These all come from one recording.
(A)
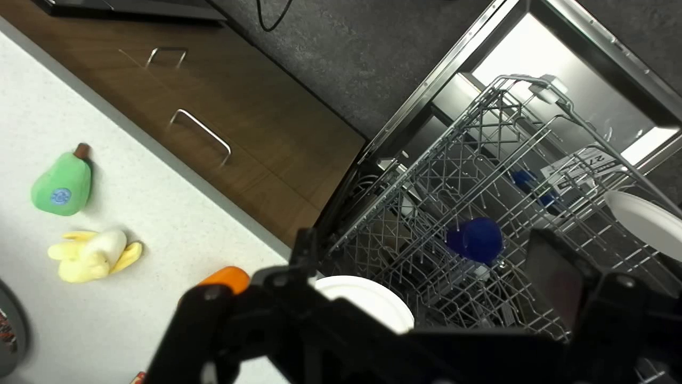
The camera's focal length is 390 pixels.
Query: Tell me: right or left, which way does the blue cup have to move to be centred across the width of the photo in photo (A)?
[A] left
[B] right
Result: A
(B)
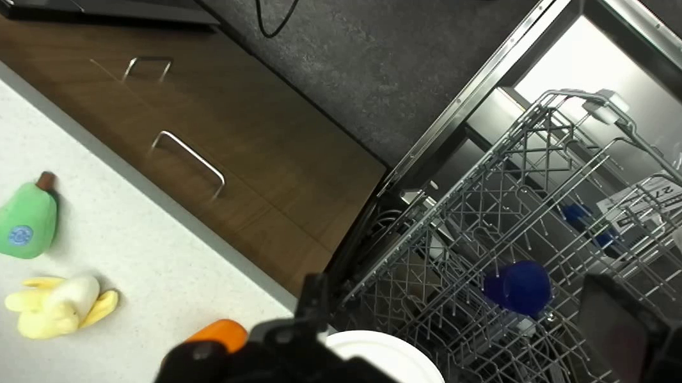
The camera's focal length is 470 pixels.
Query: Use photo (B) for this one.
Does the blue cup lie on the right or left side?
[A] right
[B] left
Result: A
